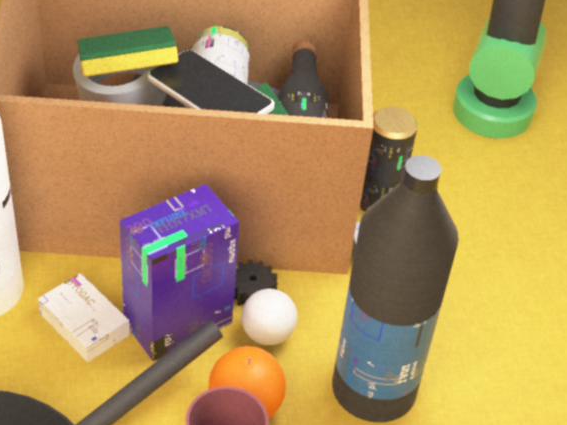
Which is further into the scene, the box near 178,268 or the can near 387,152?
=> the can
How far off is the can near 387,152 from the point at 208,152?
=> about 22 cm
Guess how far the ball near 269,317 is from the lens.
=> about 115 cm
